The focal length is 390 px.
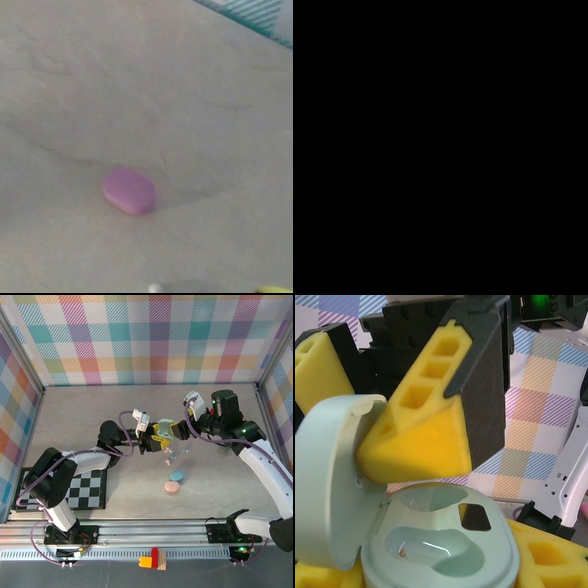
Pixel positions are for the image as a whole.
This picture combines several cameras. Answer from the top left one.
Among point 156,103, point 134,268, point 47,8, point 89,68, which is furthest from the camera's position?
point 47,8

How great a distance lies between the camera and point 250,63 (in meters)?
0.564

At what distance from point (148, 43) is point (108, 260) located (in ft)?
1.083

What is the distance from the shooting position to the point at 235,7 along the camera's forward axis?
0.627m

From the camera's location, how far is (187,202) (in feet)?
1.441

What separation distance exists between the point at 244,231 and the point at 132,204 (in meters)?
0.119

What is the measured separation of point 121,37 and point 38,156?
0.235 m

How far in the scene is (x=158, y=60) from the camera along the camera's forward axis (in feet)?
1.857

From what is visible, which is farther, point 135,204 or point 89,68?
point 89,68

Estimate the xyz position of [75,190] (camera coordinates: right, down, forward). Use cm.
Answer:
(-8.2, 5.0, 44.4)

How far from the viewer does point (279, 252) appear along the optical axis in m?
0.409

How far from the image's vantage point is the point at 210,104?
520 mm

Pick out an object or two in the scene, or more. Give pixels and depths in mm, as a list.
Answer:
- purple case (128, 190): 417 mm
- table (76, 69): 555 mm

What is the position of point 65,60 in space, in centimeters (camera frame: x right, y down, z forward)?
(-11.8, -12.5, 56.6)

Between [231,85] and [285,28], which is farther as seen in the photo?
[285,28]

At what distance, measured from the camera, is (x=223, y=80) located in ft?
1.786

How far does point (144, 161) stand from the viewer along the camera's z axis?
0.469m

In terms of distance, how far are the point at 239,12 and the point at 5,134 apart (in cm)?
39.5
